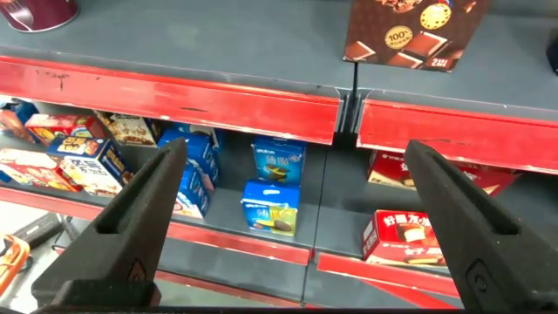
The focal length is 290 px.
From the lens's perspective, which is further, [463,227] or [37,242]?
[37,242]

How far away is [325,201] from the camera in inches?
24.46

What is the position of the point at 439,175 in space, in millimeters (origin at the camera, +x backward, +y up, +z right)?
(-97, -7, 56)

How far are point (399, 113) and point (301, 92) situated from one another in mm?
78

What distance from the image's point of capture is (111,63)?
0.849 feet

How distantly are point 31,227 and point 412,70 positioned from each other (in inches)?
53.34

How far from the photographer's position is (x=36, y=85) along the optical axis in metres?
0.277

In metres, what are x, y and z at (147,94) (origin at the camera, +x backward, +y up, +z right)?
(-0.257, 0.056, -0.118)

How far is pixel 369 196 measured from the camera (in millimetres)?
621

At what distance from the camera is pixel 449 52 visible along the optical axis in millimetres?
215

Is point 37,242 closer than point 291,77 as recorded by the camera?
No

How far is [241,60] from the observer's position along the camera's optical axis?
0.250m

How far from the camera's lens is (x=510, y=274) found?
0.067 metres

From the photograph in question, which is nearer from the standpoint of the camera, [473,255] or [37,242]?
[473,255]

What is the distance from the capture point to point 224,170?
67.9 centimetres

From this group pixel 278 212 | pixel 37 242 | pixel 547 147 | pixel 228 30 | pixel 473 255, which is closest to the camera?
pixel 473 255

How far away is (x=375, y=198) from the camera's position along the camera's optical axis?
0.619 metres

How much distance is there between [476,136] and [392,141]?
6.0 centimetres

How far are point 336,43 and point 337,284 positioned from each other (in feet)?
2.095

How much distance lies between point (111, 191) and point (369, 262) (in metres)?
0.559

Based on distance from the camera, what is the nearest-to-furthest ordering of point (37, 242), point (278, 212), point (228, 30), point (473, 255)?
point (473, 255), point (228, 30), point (278, 212), point (37, 242)

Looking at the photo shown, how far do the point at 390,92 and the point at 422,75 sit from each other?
0.035m

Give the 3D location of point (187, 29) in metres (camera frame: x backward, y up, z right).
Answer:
(-0.284, 0.127, -0.090)
